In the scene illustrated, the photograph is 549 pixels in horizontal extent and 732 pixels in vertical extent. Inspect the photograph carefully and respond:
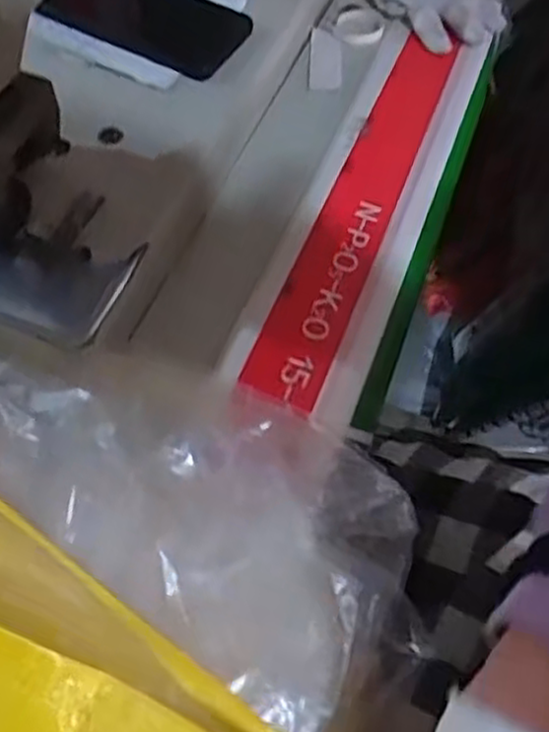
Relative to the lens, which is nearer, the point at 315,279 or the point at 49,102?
the point at 49,102

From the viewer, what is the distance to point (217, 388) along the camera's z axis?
17.48 inches

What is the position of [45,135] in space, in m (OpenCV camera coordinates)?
(-0.146, -0.147, 0.455)

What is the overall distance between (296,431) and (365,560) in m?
0.081

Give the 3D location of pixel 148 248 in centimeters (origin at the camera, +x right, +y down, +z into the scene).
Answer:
(-8.0, -7.5, 45.9)

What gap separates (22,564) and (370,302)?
286 mm

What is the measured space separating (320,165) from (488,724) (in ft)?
1.360

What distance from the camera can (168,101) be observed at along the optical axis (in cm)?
52.5

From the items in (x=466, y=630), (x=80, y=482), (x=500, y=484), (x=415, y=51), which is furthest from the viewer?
(x=415, y=51)

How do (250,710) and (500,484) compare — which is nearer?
(250,710)

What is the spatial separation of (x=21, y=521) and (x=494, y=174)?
2.832ft

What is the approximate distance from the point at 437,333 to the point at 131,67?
1014 millimetres

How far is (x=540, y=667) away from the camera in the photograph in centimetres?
28.4

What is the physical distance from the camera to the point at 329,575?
385 mm

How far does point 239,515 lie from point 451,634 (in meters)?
0.164

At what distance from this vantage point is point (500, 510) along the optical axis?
20.03 inches

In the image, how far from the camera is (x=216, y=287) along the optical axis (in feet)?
1.559

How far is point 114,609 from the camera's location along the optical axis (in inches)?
13.73

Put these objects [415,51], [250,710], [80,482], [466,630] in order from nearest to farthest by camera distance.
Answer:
1. [250,710]
2. [80,482]
3. [466,630]
4. [415,51]

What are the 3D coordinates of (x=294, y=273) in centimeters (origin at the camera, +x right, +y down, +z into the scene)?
(1.3, -6.4, 50.4)

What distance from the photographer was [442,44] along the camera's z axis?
649 mm

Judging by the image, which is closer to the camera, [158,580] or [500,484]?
[158,580]

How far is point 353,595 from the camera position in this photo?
377mm
